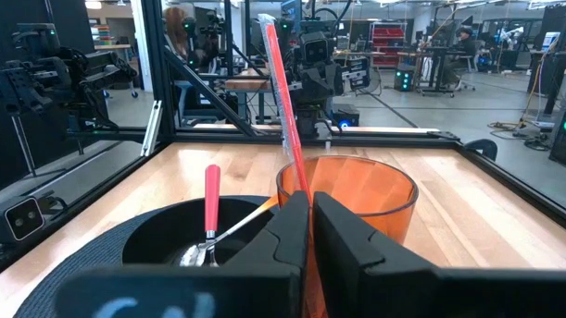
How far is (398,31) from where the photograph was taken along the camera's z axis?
470.4cm

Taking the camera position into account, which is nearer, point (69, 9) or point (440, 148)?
point (440, 148)

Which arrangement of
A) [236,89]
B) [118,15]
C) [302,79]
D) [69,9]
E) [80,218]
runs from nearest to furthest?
[80,218] → [302,79] → [236,89] → [69,9] → [118,15]

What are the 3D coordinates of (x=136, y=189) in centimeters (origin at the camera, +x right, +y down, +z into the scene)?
(-26.6, 5.7, 54.3)

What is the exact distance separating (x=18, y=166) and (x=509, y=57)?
635.1 cm

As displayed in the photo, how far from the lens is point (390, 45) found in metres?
4.76

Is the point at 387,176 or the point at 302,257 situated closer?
the point at 302,257

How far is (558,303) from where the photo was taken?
0.116 ft

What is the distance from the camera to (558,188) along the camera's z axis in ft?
8.03

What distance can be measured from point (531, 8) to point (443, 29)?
1174 millimetres

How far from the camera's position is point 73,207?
463 mm

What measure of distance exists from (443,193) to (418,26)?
16.375 feet

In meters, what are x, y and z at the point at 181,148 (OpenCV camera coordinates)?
(-0.264, -0.028, 0.778)

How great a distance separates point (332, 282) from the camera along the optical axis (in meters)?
0.08

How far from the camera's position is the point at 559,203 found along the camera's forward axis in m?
0.48

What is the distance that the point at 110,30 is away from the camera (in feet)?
14.32

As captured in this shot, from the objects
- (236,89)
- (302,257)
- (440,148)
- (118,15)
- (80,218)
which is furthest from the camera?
(118,15)

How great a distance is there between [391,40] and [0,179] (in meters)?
5.06

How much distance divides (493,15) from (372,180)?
5763mm

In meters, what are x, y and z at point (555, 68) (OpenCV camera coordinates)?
(3.190, -1.056, 3.487)

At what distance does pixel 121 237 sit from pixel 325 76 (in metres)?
0.42

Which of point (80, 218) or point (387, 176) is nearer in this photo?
point (387, 176)

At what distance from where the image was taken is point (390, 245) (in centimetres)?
6.6
